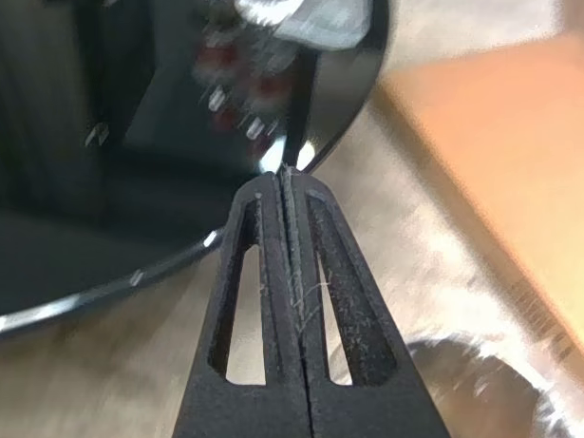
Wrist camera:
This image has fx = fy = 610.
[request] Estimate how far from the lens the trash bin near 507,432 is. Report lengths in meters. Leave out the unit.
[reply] 0.57
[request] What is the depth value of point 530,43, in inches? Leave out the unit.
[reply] 51
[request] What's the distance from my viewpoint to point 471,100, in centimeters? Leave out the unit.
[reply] 117
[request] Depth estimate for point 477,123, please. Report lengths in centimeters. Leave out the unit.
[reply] 113
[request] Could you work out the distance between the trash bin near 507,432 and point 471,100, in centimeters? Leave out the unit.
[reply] 74
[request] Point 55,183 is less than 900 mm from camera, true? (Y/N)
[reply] Y
